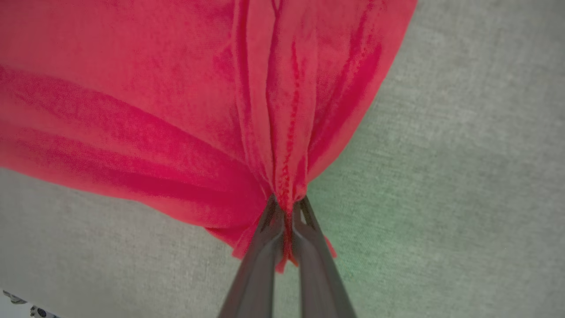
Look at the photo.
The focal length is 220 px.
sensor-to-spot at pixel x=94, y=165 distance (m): 0.106
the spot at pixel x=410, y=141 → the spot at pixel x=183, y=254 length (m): 0.128
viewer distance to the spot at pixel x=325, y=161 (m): 0.093
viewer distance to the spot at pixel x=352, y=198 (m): 0.103
